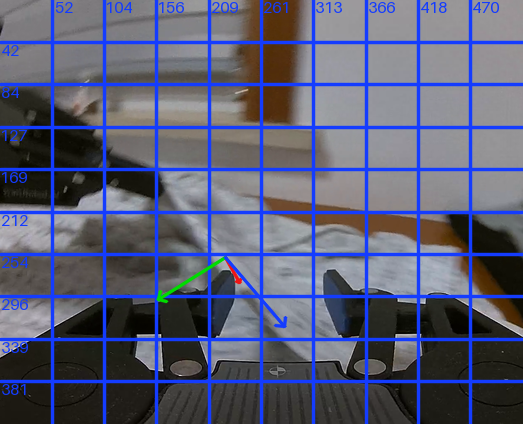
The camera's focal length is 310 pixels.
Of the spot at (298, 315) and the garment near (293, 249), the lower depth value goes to the spot at (298, 315).
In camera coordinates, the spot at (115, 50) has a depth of 20.0 inches.
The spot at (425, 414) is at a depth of 1.7 inches.
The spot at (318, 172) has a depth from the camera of 17.6 inches.
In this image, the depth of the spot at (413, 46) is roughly 13.8 inches.
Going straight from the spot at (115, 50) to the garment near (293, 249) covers 20.4 inches.
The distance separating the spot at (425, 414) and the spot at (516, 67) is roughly 20.1 inches.
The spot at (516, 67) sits 12.3 inches from the camera.
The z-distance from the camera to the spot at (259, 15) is 14.5 inches.
